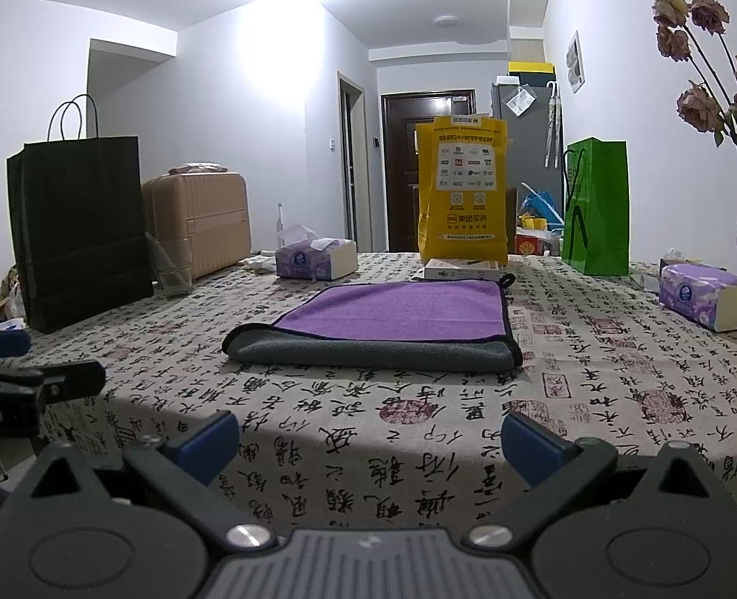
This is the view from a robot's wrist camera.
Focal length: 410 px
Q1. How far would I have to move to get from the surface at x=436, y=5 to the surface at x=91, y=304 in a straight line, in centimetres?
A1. 395.0 centimetres.

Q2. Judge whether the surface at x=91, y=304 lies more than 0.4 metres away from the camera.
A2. Yes.

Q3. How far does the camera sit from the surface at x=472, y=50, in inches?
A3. 160.4 inches.

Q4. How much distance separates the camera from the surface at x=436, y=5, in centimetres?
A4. 316.1 centimetres.

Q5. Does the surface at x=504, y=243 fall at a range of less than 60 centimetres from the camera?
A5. No.

